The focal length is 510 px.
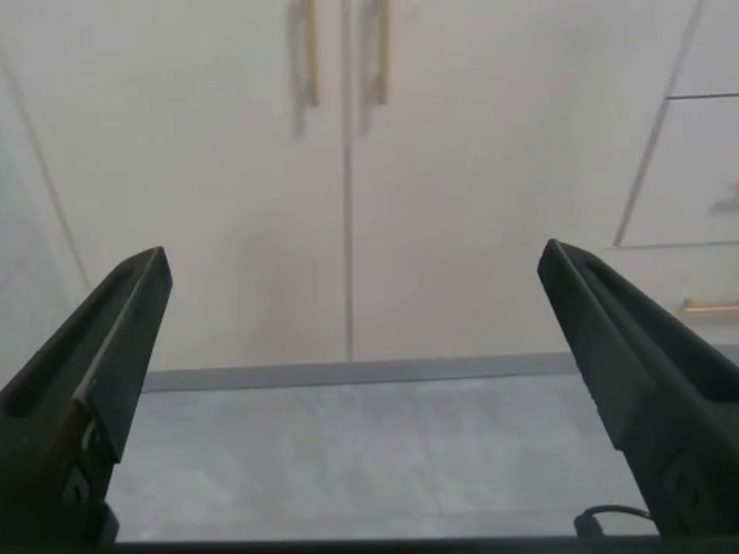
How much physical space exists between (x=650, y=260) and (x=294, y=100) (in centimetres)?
59.3

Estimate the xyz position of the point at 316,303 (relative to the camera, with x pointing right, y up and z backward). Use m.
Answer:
(-0.088, -0.043, -0.801)

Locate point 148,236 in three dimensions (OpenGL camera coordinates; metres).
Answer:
(-0.320, 0.059, -0.699)

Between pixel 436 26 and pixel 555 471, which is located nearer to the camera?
pixel 436 26

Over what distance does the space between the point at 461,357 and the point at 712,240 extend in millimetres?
417

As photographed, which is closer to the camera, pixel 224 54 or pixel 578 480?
pixel 224 54

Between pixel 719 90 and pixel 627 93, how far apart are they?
4.62 inches

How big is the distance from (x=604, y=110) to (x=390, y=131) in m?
0.274

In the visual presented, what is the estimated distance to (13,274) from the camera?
610mm

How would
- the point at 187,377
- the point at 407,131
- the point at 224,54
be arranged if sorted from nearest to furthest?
the point at 224,54 < the point at 407,131 < the point at 187,377

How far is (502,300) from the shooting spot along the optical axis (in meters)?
0.838

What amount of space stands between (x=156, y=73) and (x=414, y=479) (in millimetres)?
699

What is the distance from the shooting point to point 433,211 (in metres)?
0.729

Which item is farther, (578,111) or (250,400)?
(250,400)

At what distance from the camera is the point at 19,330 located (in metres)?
0.620

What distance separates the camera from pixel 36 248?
2.164 ft

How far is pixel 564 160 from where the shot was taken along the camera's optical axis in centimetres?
70.7

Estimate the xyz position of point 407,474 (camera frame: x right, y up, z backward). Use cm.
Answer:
(5.8, -32.2, -82.6)

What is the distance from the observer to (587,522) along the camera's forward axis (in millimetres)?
768

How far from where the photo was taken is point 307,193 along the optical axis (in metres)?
0.688

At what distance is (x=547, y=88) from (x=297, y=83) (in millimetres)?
308

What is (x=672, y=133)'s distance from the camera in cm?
70.0

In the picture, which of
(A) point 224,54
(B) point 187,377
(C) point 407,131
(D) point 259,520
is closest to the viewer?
(A) point 224,54
